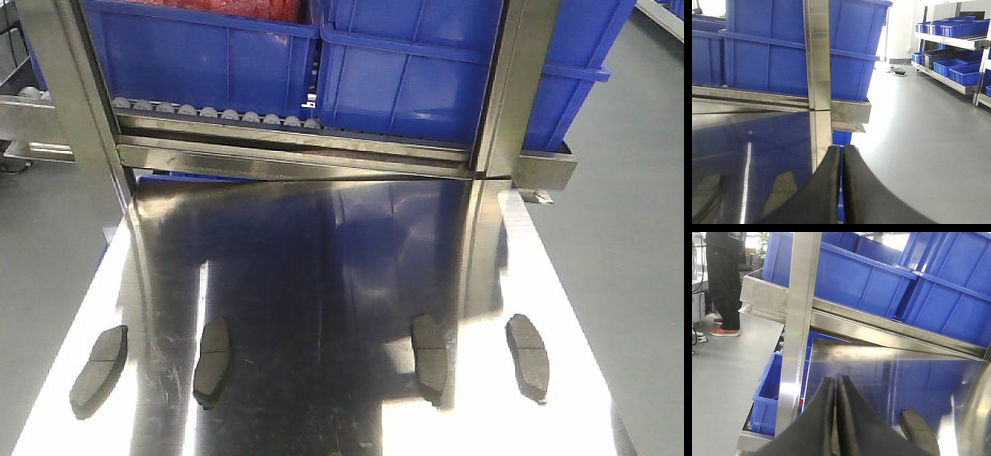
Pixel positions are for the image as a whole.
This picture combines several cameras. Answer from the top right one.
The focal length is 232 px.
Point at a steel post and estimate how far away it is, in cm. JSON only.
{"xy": [817, 56], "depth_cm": 60.9}
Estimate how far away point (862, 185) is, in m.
0.080
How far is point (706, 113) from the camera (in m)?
0.641
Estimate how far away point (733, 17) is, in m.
0.647
